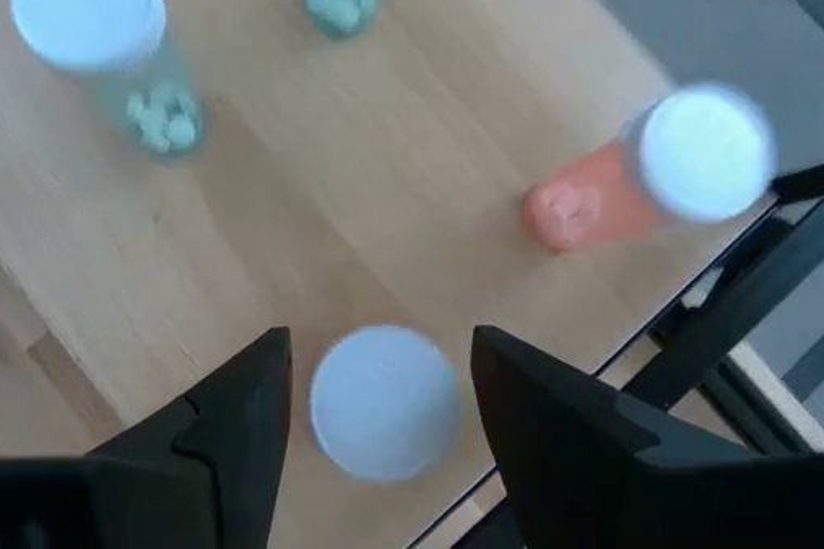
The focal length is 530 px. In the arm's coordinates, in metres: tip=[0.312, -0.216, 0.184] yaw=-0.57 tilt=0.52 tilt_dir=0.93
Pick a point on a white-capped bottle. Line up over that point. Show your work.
White-capped bottle: at (382, 403)
Going straight down, the gripper lands at: (391, 345)
Offset right in the image ≈ -0.004 m
Offset up in the image ≈ -0.010 m
Image right, in the arm's axes = (cos(yaw), sin(yaw)) = (cos(-0.57), sin(-0.57)) = (0.842, -0.540)
Image up, in the arm's axes = (-sin(yaw), cos(yaw)) = (0.540, 0.842)
Move = offset right × image right + offset up × image up = -0.004 × (0.842, -0.540) + (-0.010) × (0.540, 0.842) = (-0.009, -0.006) m
New position = tip + move = (0.312, -0.216) + (-0.009, -0.006) = (0.303, -0.222) m
Distance to move = √((-0.009)² + (-0.006)²) = 0.011 m
Lined up before the move (within 0.02 m)? 0.011 < 0.02, so yes
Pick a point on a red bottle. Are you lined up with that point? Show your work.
Red bottle: at (590, 200)
Going straight down, the gripper lands at: (391, 345)
Offset right in the image ≈ 0.054 m
Offset up in the image ≈ 0.037 m
Image right, in the arm's axes = (cos(yaw), sin(yaw)) = (cos(-0.57), sin(-0.57)) = (0.842, -0.540)
Image up, in the arm's axes = (-sin(yaw), cos(yaw)) = (0.540, 0.842)
Move = offset right × image right + offset up × image up = 0.054 × (0.842, -0.540) + 0.037 × (0.540, 0.842) = (0.065, 0.002) m
New position = tip + move = (0.312, -0.216) + (0.065, 0.002) = (0.377, -0.214) m
Distance to move = √(0.065² + 0.002²) = 0.065 m
Lined up (within 0.02 m)? 0.065 ≥ 0.02, so no
